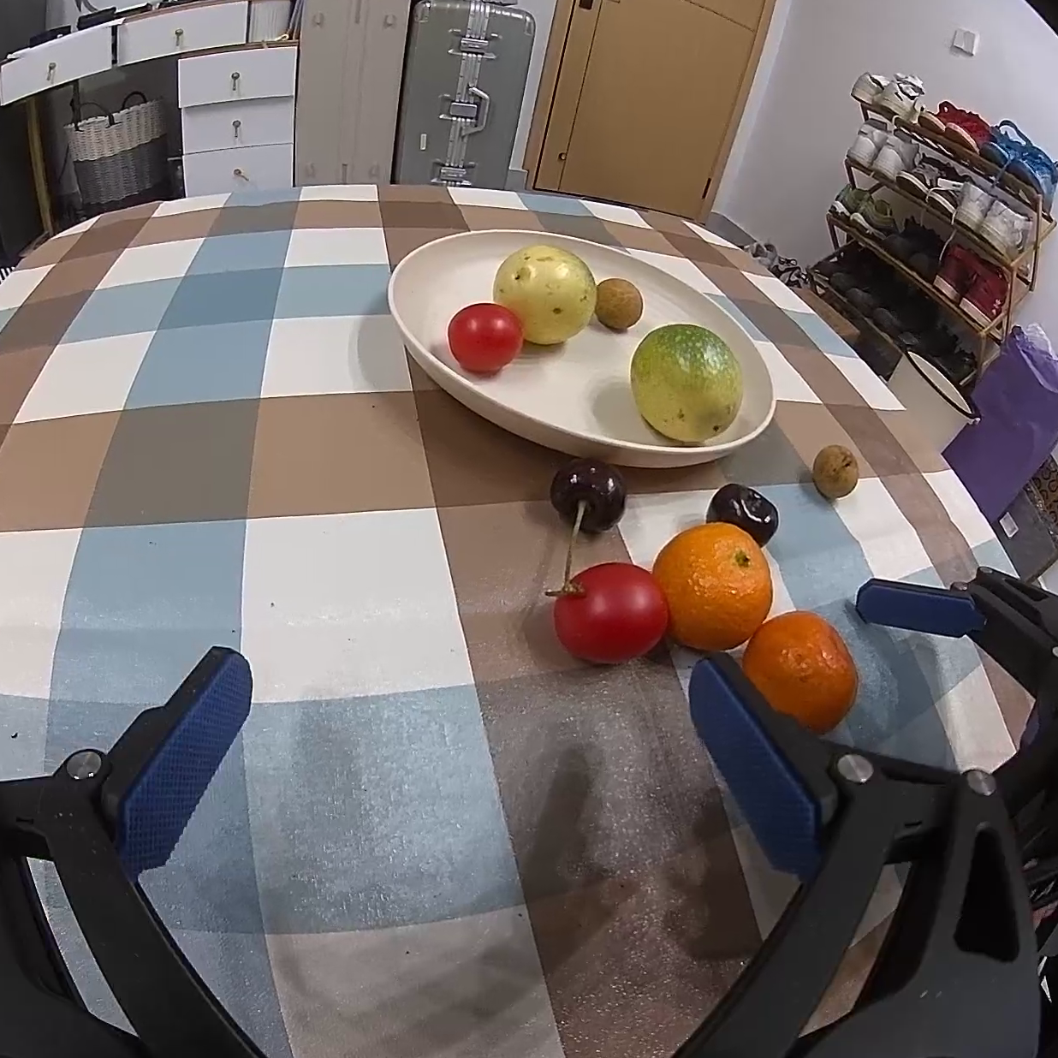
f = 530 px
**Quick one: the slightly orange at (714, 576) or the shoe rack at (866, 240), which is farther out from the camera?**
shoe rack

**Quick one: is the red tomato at (619, 619) under 2 cm wide?**
Nope

**camera to the red tomato at (619, 619) distance pls
In cm, please. Number only.**
13.6

